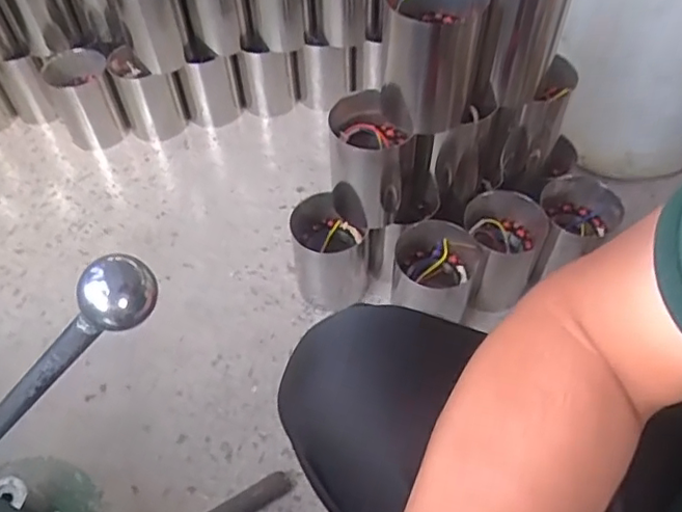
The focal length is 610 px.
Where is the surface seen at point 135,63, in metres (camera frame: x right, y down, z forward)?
(-0.405, -0.379, 1.188)

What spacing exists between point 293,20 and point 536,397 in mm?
1044

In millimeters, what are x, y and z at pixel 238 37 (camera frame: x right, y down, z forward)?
(-201, -427, 1183)

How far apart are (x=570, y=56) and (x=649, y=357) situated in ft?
2.095

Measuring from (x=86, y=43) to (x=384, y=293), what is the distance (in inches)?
31.61

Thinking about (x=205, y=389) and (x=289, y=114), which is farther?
(x=289, y=114)

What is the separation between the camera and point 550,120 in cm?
92.9

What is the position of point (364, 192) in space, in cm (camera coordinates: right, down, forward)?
(3.4, -9.2, 88.2)

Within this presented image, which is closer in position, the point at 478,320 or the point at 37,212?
the point at 478,320

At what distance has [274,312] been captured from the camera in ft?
3.307

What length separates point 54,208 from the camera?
3.833 ft

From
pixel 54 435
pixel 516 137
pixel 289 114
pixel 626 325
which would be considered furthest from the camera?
pixel 289 114

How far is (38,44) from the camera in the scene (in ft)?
3.922

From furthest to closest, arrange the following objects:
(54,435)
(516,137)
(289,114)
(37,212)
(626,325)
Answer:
(289,114), (37,212), (516,137), (54,435), (626,325)

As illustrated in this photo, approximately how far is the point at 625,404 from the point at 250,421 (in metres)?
0.657

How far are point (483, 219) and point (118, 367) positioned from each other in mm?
612

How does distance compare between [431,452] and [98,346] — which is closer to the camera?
[431,452]

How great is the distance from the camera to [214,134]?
1292 mm

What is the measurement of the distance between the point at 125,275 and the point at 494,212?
31.72 inches

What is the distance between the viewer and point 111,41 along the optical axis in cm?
125.9

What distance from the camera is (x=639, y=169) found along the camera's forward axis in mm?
1113

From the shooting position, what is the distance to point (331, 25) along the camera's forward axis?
3.916 ft

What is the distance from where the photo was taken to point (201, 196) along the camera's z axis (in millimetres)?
1204
